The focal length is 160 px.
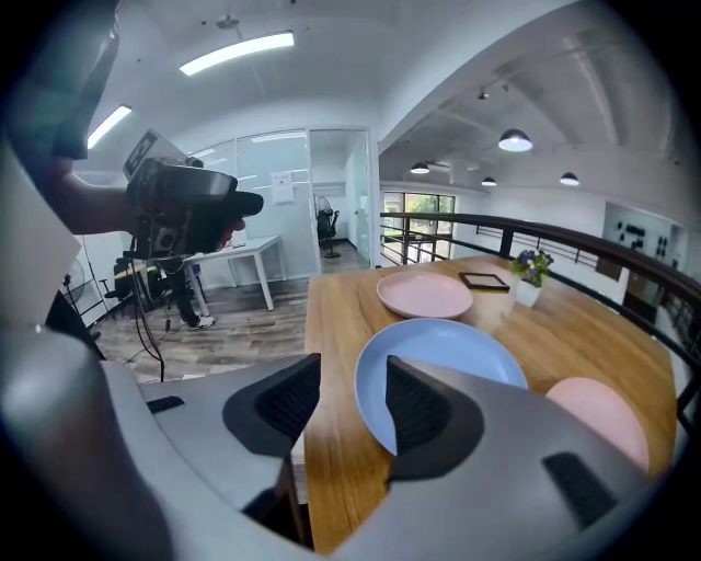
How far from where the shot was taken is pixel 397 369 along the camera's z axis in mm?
92

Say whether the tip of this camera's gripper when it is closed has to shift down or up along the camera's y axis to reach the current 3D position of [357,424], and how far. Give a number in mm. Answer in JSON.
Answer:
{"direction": "down", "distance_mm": 131}

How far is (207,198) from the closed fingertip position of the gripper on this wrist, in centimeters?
17.3

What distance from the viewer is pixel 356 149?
2.576 metres

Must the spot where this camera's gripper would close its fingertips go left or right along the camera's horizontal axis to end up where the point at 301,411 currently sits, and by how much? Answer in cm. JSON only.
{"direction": "left", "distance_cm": 2.4}

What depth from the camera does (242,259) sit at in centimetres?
241.6

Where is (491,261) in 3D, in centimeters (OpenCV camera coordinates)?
(70.1, -8.7, 69.8)

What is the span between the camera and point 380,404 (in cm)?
18.0

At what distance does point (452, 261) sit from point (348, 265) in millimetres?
2568

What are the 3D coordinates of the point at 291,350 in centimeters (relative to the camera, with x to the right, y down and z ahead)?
(-50.6, 59.3, 126.5)

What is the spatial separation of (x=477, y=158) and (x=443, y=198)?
6.269 ft

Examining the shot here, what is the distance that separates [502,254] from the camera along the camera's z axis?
0.824 meters

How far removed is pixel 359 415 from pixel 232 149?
3170mm

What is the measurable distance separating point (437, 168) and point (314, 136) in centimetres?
382.0

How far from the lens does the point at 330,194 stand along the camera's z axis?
14.970 ft

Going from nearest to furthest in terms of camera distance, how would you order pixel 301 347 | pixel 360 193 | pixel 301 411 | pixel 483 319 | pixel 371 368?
pixel 301 411 → pixel 371 368 → pixel 483 319 → pixel 301 347 → pixel 360 193

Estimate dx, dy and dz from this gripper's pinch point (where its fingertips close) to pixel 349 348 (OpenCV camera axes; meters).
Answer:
(0.001, 0.078, 0.188)

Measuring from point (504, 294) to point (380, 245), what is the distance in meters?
2.576

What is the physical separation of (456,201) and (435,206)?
85.6cm

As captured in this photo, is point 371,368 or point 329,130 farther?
point 329,130

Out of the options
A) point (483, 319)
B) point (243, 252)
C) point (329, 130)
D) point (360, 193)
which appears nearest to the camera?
point (483, 319)

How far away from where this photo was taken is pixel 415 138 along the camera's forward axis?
3805 millimetres

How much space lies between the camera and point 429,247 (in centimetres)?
547.1

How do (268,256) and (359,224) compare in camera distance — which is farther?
(359,224)

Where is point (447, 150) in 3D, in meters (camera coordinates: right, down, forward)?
(3.026, -4.104, 4.115)

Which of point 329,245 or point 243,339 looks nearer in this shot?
point 243,339

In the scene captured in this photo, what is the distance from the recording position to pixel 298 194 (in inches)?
88.69
